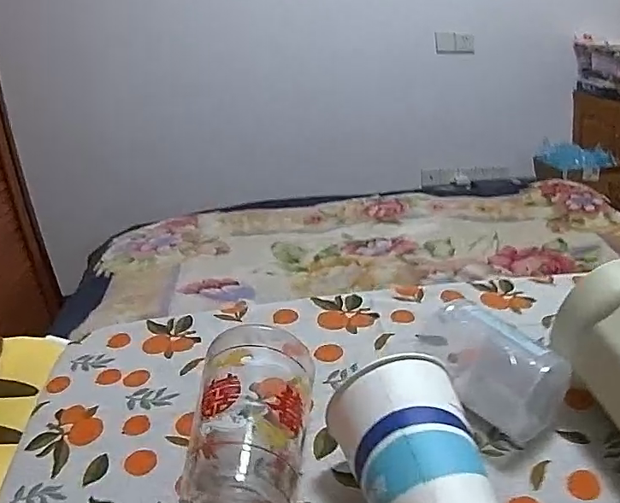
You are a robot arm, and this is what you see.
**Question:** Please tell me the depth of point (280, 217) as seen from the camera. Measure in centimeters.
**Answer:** 141.3 centimeters

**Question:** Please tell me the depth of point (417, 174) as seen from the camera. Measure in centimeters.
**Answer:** 229.4 centimeters

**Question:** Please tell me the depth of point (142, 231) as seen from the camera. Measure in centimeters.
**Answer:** 140.5 centimeters

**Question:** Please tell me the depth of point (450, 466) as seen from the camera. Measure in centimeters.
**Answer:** 19.7 centimeters

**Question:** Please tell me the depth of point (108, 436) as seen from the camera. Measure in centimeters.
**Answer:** 30.4 centimeters

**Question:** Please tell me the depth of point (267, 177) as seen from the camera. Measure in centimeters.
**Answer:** 221.2 centimeters

